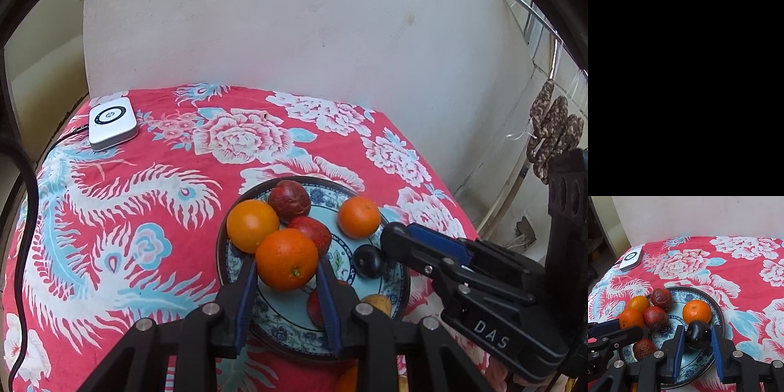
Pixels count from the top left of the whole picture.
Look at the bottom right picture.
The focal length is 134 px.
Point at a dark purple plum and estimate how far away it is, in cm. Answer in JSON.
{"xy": [699, 334], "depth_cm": 11.9}
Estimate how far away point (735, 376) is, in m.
0.07
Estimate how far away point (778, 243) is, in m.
0.29
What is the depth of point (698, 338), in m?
0.12
